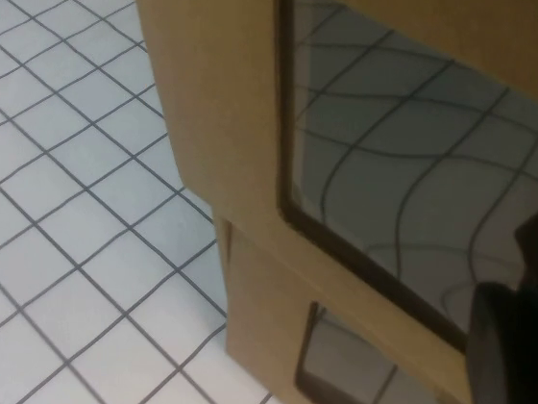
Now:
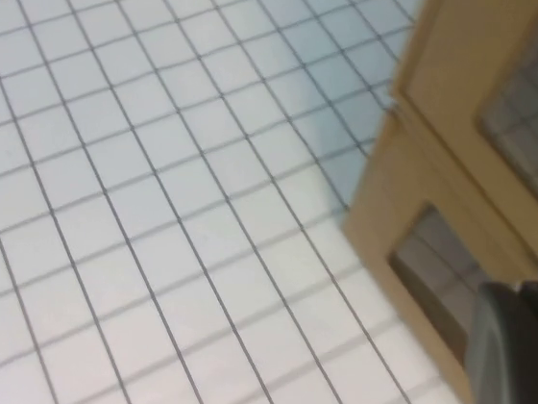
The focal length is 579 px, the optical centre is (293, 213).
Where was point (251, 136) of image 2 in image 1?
[83, 263]
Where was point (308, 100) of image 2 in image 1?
[149, 195]
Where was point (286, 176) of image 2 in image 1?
[141, 302]
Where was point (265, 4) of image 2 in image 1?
[69, 97]
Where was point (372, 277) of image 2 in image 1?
[287, 403]
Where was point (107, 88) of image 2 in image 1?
out of view
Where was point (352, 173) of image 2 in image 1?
hidden
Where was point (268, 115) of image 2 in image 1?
[101, 230]
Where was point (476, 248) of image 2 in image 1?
[398, 355]
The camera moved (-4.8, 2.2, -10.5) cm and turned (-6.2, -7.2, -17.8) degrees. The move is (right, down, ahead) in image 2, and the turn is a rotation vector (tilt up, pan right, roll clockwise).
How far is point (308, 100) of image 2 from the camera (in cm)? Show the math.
In image 1: (149, 195)
Lens distortion: small
With the camera's turn undone = (149, 195) rotated by (6.2, 7.2, 17.8) degrees = (244, 102)
Shift in x = 244 - 308 = -64 px
Pixels from centre = 244 - 293 = -49 px
Depth = (focal length * move right - pixels from centre * move ahead) / shift = (579 * (-4.8) - (-49) * (-10.5)) / (-64) = (-2779.2 - 514.5) / (-64) = -3293.7 / (-64) = 51.5 cm
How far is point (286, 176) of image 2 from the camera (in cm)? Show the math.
In image 1: (141, 302)
Lens distortion: small
With the camera's turn undone = (141, 302) rotated by (6.2, 7.2, 17.8) degrees = (207, 200)
Shift in x = 207 - 286 = -79 px
Pixels from centre = 207 - 293 = -86 px
Depth = (focal length * move right - pixels from centre * move ahead) / shift = (579 * (-4.8) - (-86) * (-10.5)) / (-79) = (-2779.2 - 903) / (-79) = -3682.2 / (-79) = 46.6 cm
